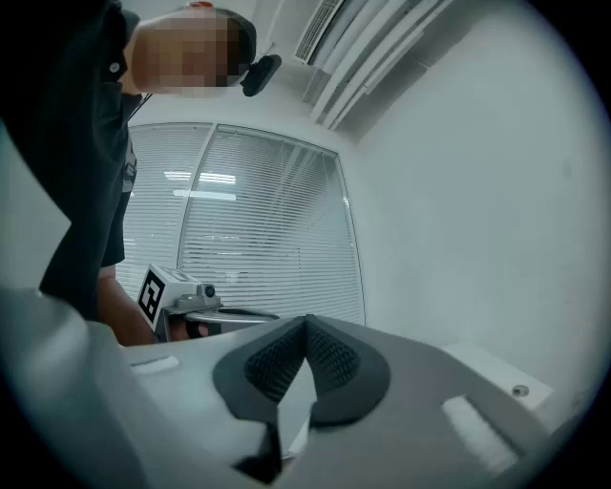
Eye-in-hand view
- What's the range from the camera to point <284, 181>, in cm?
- About 95.7 cm
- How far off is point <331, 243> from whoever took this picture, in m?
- About 0.971 m
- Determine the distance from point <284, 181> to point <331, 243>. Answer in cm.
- About 53.4 cm
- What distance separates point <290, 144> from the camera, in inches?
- About 42.6 in
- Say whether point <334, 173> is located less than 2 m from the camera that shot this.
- Yes
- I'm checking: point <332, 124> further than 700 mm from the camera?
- Yes
